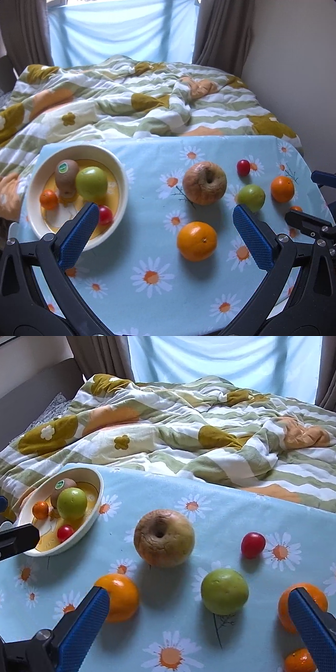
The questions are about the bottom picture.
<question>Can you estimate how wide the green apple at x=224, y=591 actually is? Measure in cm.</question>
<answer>approximately 5.1 cm</answer>
